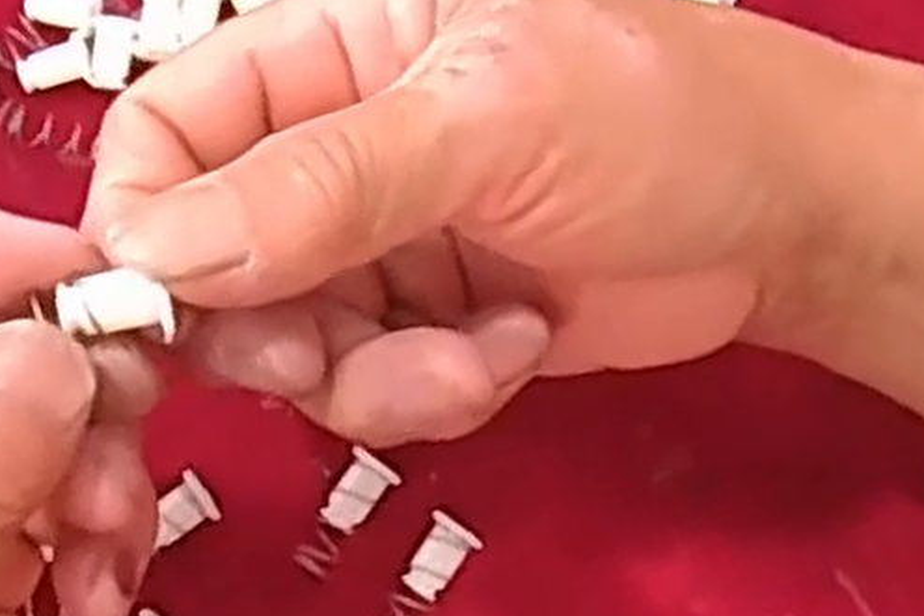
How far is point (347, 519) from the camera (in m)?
0.266
